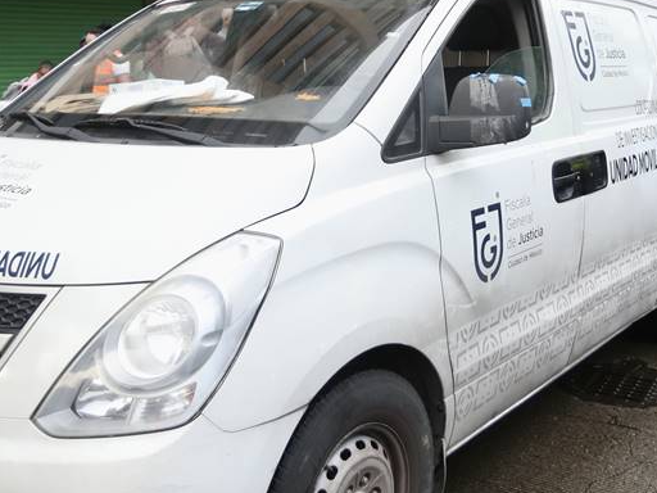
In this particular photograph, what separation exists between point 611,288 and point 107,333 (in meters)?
2.58

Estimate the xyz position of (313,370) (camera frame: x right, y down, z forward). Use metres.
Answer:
(-0.04, 0.31, 2.33)

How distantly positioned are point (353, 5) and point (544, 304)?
1.30 m

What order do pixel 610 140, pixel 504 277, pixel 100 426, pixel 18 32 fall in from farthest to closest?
pixel 18 32, pixel 610 140, pixel 504 277, pixel 100 426

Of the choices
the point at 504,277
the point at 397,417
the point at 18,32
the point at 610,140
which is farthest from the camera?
the point at 18,32

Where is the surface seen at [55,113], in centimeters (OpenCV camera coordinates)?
(-94, -46, 319)

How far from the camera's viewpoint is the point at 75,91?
337cm

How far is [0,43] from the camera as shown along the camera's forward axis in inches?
526

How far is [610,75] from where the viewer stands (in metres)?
4.08

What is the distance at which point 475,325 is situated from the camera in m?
3.02

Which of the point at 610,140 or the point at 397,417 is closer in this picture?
the point at 397,417

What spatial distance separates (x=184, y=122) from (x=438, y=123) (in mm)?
784

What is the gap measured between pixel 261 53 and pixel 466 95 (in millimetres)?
741

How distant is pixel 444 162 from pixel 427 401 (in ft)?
2.44

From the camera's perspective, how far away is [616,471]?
12.1 feet

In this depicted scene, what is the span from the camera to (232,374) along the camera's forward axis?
7.08ft

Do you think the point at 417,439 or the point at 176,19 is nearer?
the point at 417,439

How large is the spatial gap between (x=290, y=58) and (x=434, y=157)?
0.61 meters

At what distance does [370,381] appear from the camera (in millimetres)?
2552

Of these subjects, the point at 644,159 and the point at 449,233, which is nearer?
the point at 449,233

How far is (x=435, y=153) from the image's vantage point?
287 centimetres

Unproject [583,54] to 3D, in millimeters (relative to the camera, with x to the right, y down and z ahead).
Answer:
(1071, -807, 3865)

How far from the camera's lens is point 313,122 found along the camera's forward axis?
8.92ft
